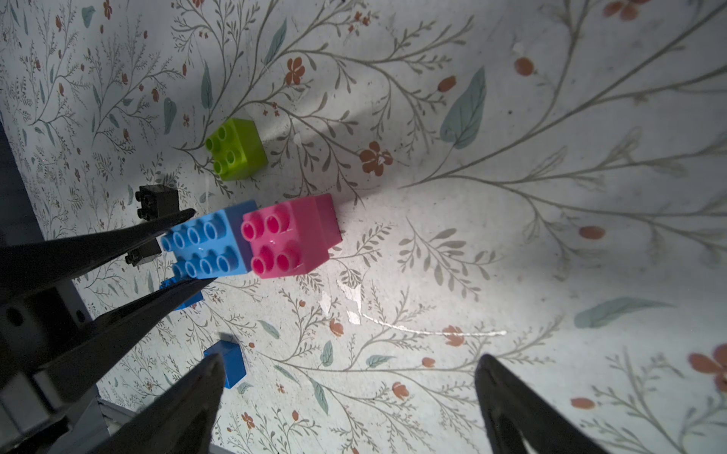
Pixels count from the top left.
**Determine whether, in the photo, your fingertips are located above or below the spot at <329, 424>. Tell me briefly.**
In the photo, the fingertips are above the spot at <329, 424>.

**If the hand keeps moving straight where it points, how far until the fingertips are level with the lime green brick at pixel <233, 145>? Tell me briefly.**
115mm forward.

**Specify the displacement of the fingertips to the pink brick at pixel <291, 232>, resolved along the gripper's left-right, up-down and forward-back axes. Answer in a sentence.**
29mm left, 32mm up and 39mm forward to get there.

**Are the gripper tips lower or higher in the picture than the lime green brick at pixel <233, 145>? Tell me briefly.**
In the picture, the gripper tips appear lower than the lime green brick at pixel <233, 145>.

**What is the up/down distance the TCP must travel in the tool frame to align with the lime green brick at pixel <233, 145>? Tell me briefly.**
Estimate: 54mm up.

